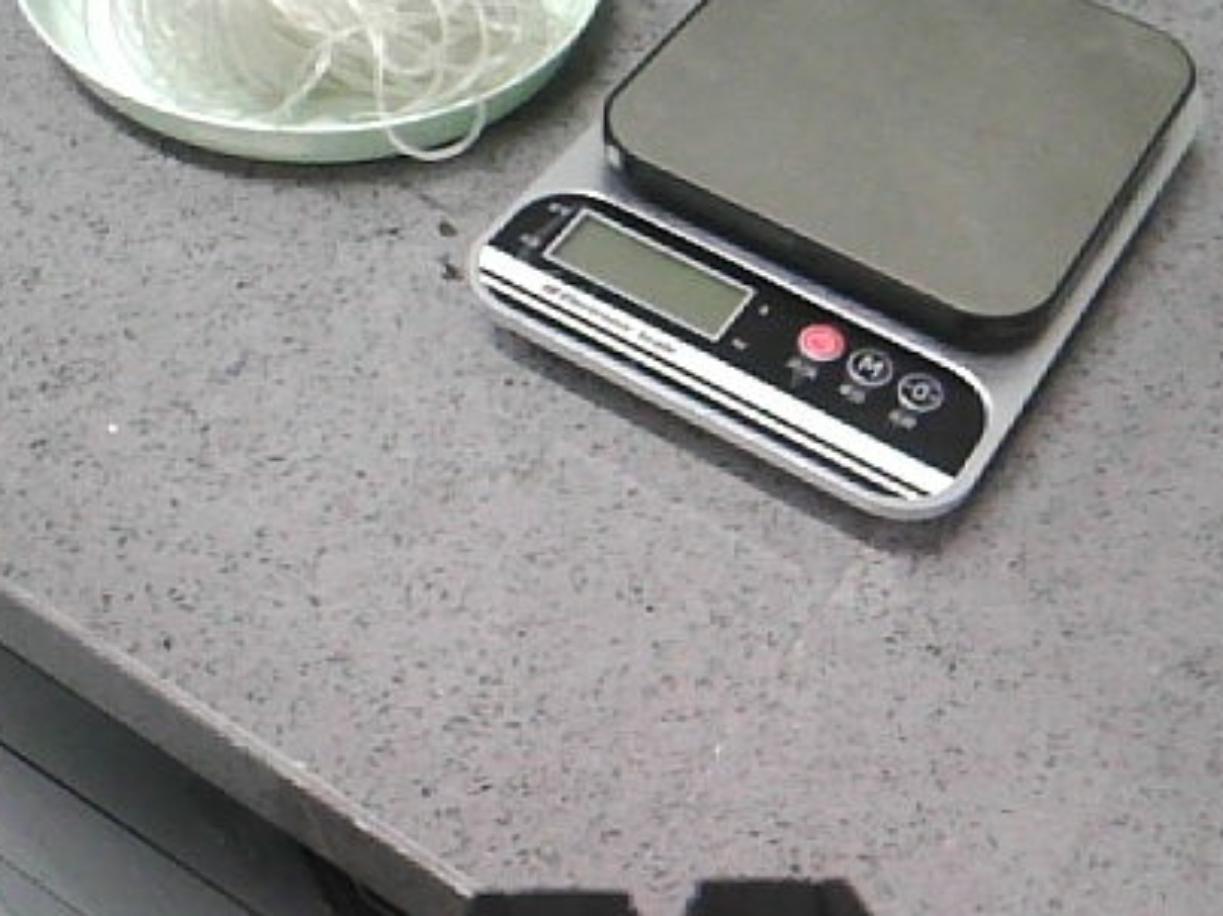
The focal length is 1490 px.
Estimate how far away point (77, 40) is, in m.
0.449
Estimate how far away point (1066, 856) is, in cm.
34.2
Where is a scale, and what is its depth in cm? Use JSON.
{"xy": [836, 225], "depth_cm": 39.7}
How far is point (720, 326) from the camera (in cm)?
39.3
